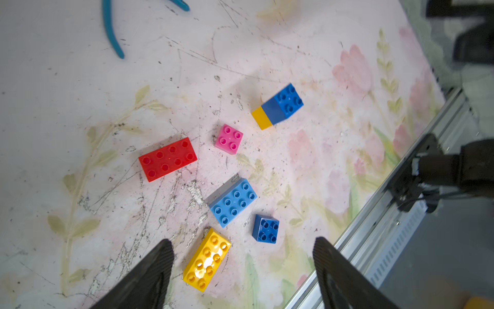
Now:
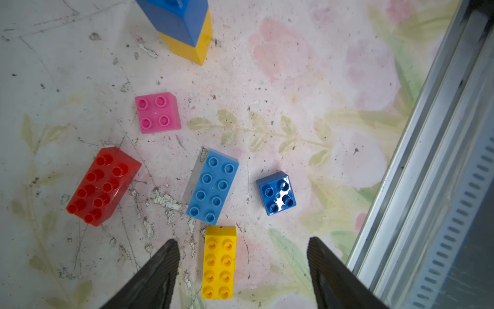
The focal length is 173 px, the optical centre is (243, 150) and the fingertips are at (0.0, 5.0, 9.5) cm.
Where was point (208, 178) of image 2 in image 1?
[237, 194]
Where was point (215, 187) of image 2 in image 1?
[238, 202]
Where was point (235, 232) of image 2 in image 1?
[229, 241]
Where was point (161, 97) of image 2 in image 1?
[239, 133]
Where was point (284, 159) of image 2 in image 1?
[277, 210]
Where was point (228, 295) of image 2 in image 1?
[203, 288]
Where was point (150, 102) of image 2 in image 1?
[231, 132]
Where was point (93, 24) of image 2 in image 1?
[220, 72]
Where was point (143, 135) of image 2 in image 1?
[209, 144]
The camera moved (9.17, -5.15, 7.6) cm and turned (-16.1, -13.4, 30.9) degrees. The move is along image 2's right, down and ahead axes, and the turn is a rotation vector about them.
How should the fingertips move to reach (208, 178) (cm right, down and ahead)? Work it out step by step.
Match in image 1: (237, 194)
Lens distortion: small
With the camera's turn undone = (237, 194) rotated by (16.1, 13.4, -30.9) degrees = (287, 133)
Disparity in x = 287 - 208 = 79 px
Pixels from centre = 287 - 243 = 44 px
Depth = (focal length * move right - pixels from centre * move ahead) / disparity = (173 * 9.17 - 44 * 7.6) / 79 = (1586.41 - 334.4) / 79 = 1252.01 / 79 = 15.8 cm
Right of the camera ≈ -3.3 cm
Down from the camera ≈ 2.4 cm
From the fingertips = (right, down, depth) - fingertips = (-3.3, 2.4, 15.8) - (0.0, 5.0, 9.5) = (-3.3, -2.6, 6.3) cm
Would closing now pinch that exact spot? no
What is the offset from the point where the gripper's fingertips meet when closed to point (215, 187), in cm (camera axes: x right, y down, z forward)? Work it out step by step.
Match in image 1: (238, 202)
Lens distortion: small
With the camera's turn undone = (238, 202) rotated by (16.1, 13.4, -30.9) degrees = (291, 139)
Disparity in x = 291 - 215 = 76 px
Pixels from centre = 291 - 243 = 48 px
Depth = (focal length * move right - pixels from centre * move ahead) / disparity = (173 * 9.17 - 48 * 7.6) / 76 = (1586.41 - 364.8) / 76 = 1221.61 / 76 = 16.1 cm
Right of the camera ≈ -2.6 cm
Down from the camera ≈ 3.2 cm
From the fingertips = (right, down, depth) - fingertips = (-2.6, 3.2, 16.1) - (0.0, 5.0, 9.5) = (-2.6, -1.8, 6.6) cm
Would closing now pinch that exact spot? no
